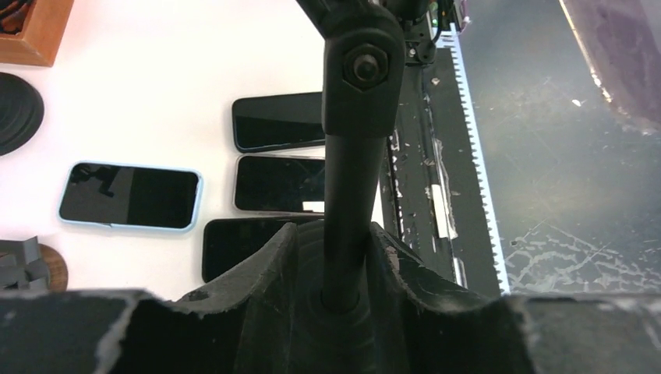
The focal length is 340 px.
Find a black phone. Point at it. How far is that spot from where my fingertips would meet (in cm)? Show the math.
Where the fingertips would meet: at (331, 230), depth ≈ 14.9 cm
Black phone: at (281, 181), depth ≈ 41.2 cm
Forward = object depth - fingertip depth = 41.2 - 14.9 = 26.3 cm
Right of the fingertips ≈ -6.5 cm
Down from the fingertips ≈ -2.7 cm
Straight-line distance = √(forward² + right² + down²) = √(26.3² + (-6.5)² + (-2.7)²) = 27.2 cm
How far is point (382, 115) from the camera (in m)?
0.095
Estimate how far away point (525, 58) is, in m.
0.521
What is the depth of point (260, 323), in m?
0.066
